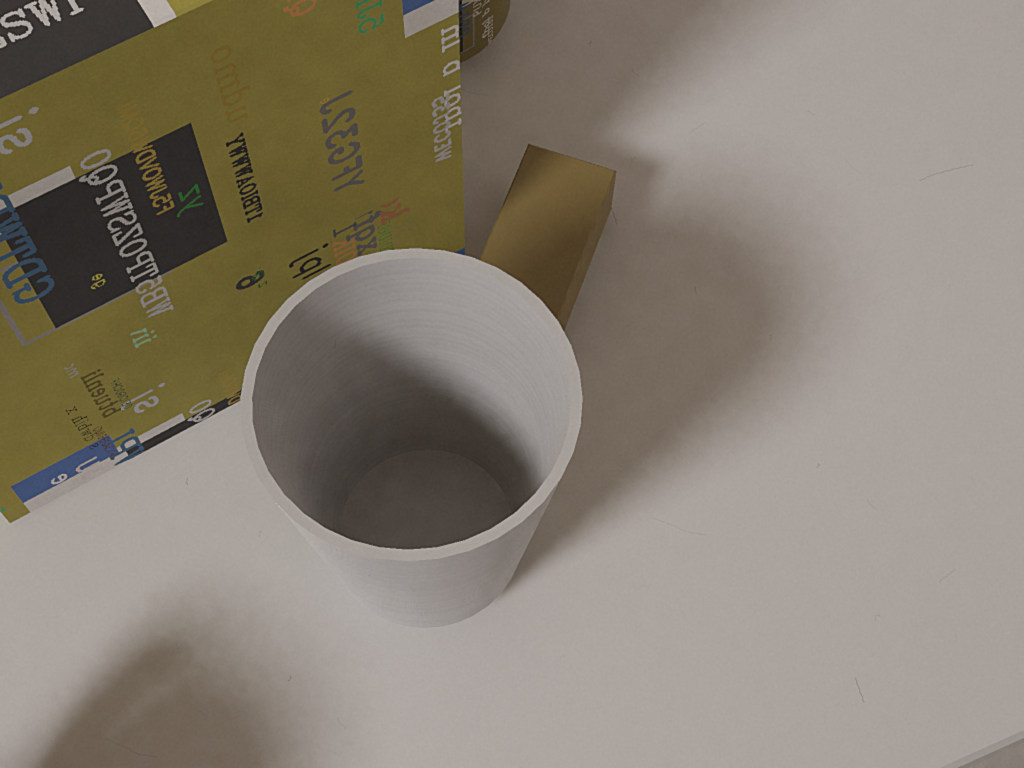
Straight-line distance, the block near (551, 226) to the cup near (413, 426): 3.3 inches.
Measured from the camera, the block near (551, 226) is 20.5 inches away.
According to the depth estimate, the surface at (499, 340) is 17.4 inches from the camera.
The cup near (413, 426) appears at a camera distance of 19.6 inches.
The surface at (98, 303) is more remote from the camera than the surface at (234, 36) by 2.4 inches.
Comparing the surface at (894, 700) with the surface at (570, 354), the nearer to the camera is the surface at (570, 354).
